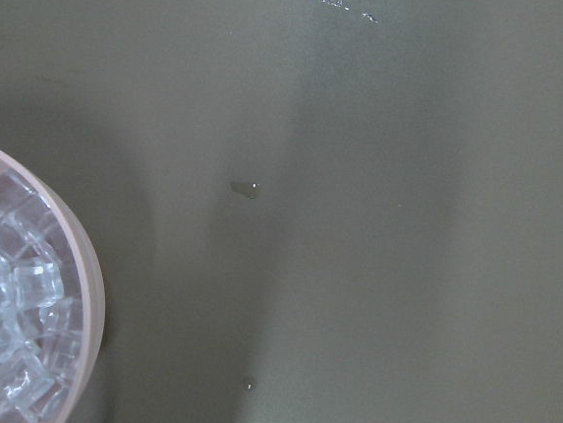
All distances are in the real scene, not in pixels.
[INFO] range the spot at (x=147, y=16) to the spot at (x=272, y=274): 8.3 in
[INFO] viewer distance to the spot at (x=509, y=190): 12.7 in
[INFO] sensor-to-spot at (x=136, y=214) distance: 12.7 in
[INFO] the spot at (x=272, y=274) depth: 12.6 in
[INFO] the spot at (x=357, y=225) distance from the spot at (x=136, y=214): 6.2 in
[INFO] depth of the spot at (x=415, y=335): 12.4 in
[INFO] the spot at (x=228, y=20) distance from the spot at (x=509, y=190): 9.3 in
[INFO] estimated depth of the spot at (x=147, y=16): 13.2 in
